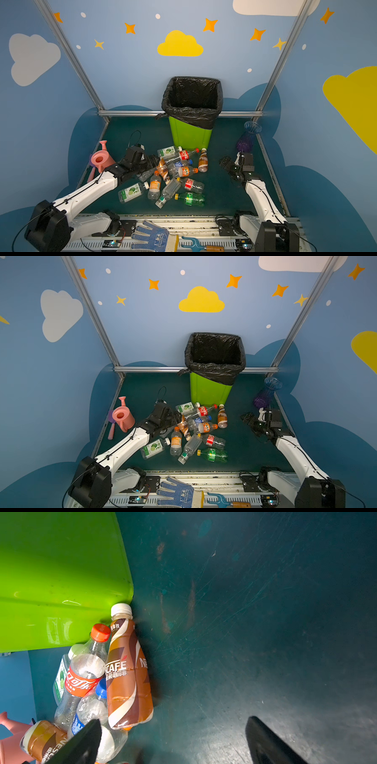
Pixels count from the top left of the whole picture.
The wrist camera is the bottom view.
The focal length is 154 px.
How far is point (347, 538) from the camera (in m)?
0.112
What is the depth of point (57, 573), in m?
0.172
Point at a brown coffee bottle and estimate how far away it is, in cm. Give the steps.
Position in the image: (126, 678)
Edges: (123, 603), (131, 726)
Apparent size = √((131 − 123)² + (726 − 603)²) = 123 px
True size ≈ 16.4 cm
Depth = focal length × true size ÷ apparent size = 154 × 16.4 ÷ 123 = 20.5 cm
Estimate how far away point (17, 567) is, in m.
0.146
